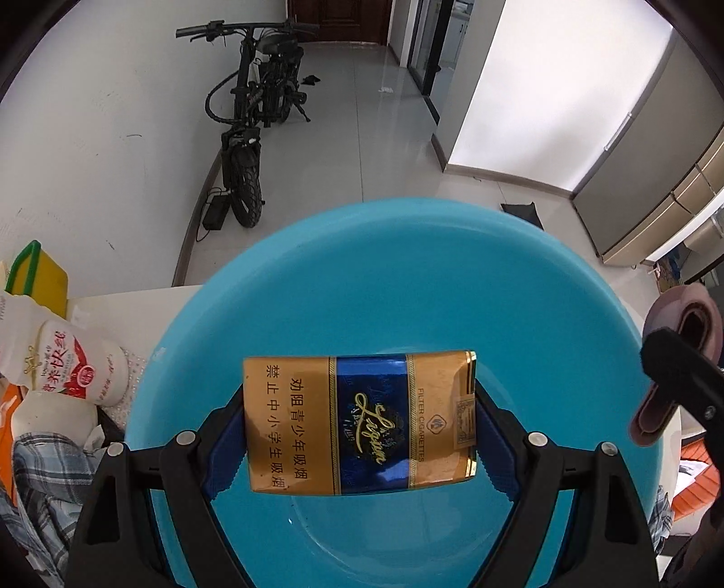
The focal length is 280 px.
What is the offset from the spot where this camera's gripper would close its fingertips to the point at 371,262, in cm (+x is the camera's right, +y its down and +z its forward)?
(0.5, -5.7, 1.2)

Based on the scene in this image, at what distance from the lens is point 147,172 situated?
0.680 m

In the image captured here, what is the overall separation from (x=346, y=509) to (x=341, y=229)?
0.191m

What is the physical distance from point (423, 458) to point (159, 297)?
0.274 metres

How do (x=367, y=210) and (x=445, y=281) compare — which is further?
(x=445, y=281)

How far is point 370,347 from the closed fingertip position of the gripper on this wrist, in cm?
5.9

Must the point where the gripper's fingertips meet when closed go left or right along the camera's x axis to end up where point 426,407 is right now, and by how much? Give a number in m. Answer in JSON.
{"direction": "right", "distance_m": 0.023}

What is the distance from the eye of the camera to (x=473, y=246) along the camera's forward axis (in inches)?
5.63

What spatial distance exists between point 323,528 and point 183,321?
17.5 centimetres

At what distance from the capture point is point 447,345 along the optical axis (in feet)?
0.654

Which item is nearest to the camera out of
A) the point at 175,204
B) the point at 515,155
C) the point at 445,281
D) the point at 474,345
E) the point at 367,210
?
the point at 367,210

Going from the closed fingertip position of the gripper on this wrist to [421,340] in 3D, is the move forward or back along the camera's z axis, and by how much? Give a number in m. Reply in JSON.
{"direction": "forward", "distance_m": 0.066}

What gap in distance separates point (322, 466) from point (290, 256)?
0.088 m

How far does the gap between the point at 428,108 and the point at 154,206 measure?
188.7 cm

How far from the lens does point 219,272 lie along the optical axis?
0.114 meters

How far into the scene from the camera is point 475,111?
3.158 ft

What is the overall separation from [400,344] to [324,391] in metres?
0.114

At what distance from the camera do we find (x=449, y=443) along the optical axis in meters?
0.087

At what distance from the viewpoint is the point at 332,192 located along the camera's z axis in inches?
48.29

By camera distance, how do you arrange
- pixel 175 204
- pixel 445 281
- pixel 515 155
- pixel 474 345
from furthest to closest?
pixel 515 155 → pixel 175 204 → pixel 474 345 → pixel 445 281

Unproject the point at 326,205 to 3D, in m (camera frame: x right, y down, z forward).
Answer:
(-0.156, -0.455, 1.193)

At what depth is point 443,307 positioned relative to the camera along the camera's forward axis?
175 mm

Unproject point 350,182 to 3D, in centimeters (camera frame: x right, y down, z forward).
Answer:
(-5.4, -59.9, 125.7)

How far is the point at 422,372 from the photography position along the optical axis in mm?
92

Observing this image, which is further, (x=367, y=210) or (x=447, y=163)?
(x=447, y=163)

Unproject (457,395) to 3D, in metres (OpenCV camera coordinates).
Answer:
(0.034, 0.032, 0.090)

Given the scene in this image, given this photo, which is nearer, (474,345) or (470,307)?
(470,307)
